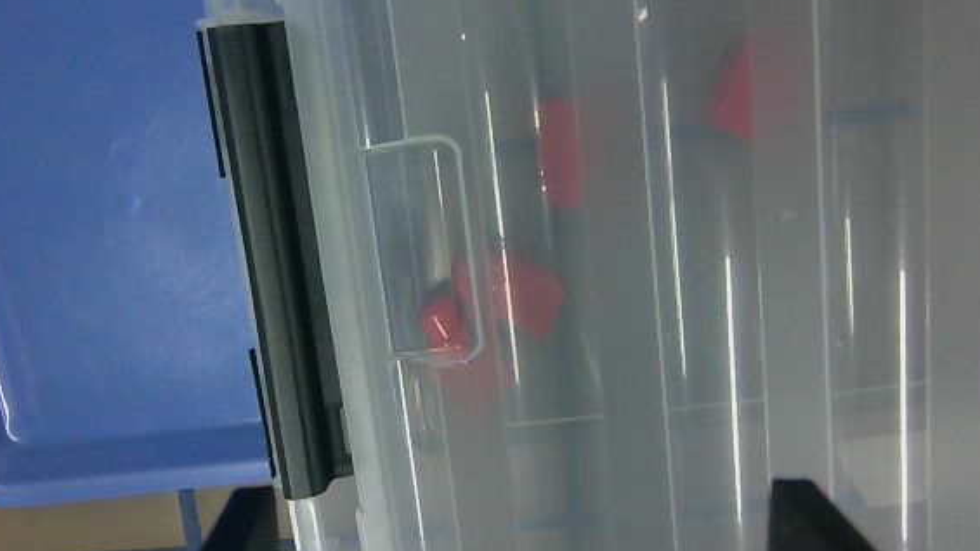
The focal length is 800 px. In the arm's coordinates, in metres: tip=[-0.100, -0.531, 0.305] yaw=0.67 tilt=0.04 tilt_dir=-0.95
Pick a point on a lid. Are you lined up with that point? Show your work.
Lid: at (71, 295)
Spot straight below the gripper: (482, 233)
Offset right in the picture ~ -0.236 m
Offset up in the picture ~ -0.032 m
Picture right, in the arm's axes = (cos(yaw), sin(yaw)) = (cos(0.67), sin(0.67)) = (0.784, 0.621)
Picture up, in the arm's axes = (-sin(yaw), cos(yaw)) = (-0.621, 0.784)
Move = offset right * picture right + offset up * picture up = -0.236 * (0.784, 0.621) + (-0.032) * (-0.621, 0.784) = (-0.165, -0.172) m
New position = tip + move = (-0.100, -0.531) + (-0.165, -0.172) = (-0.265, -0.703) m
Distance to move = sqrt((-0.165)**2 + (-0.172)**2) = 0.238 m
Lined up (within 0.02 m)? 0.238 >= 0.02, so no
